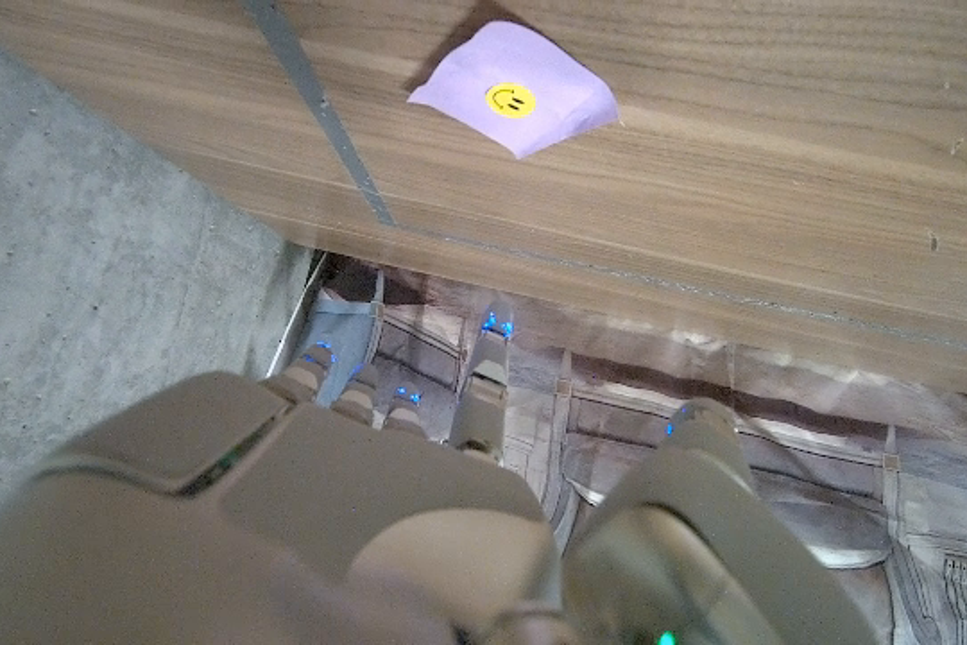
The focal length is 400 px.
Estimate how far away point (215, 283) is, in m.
0.557
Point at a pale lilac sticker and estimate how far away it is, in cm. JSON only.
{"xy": [507, 60], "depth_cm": 16.6}
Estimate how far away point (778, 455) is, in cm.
64.7
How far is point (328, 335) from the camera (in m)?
0.674
